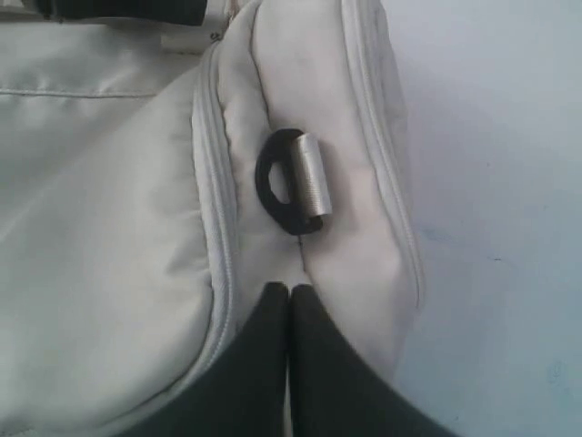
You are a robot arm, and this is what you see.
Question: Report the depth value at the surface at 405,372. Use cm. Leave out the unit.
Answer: 33.3

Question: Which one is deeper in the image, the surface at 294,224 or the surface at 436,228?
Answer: surface at 436,228

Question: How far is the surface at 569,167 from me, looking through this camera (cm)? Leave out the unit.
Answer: 36.2

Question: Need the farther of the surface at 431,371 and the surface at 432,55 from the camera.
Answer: surface at 432,55

